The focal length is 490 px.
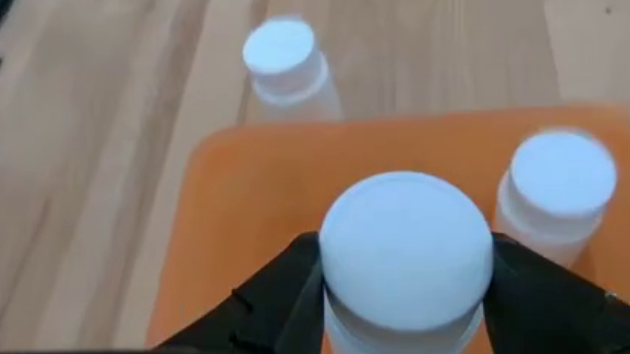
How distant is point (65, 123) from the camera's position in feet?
1.136

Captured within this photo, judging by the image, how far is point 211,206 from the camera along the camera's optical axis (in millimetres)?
226

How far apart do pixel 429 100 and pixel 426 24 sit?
62 mm

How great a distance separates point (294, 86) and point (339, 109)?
0.152 ft

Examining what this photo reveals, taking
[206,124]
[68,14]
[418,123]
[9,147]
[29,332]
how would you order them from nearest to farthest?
[418,123] → [29,332] → [206,124] → [9,147] → [68,14]

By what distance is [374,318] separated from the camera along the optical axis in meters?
0.095

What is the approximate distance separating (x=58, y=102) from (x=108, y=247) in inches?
5.28

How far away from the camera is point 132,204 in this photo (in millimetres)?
298

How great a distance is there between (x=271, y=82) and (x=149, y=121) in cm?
12.8

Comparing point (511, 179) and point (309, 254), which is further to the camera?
point (511, 179)

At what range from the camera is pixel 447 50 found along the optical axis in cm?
30.0

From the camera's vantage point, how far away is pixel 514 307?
8.2 centimetres

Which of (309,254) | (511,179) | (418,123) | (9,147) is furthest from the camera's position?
(9,147)

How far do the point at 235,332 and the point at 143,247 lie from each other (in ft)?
0.771

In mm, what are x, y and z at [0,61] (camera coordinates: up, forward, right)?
(91, 398, -245)

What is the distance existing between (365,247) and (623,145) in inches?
5.70

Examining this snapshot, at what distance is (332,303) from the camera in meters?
0.102

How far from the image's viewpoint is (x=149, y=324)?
25.8 centimetres

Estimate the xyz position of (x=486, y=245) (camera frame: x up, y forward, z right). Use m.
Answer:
(-0.014, 0.100, 0.036)

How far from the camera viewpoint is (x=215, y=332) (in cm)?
6.4

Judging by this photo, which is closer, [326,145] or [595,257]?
[595,257]

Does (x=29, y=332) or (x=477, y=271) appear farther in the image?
(x=29, y=332)

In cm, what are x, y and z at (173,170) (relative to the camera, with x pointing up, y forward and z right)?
(0.4, 30.4, -8.5)
